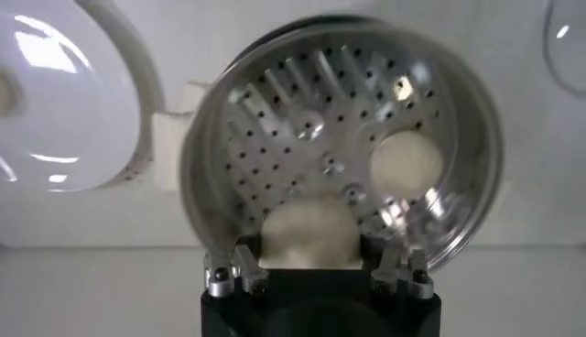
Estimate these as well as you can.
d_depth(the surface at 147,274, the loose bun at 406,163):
9.5 inches
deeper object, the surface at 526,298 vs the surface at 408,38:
the surface at 526,298
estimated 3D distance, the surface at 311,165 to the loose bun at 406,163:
4.1 inches
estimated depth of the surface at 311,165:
13.8 inches
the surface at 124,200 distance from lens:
21.1 inches
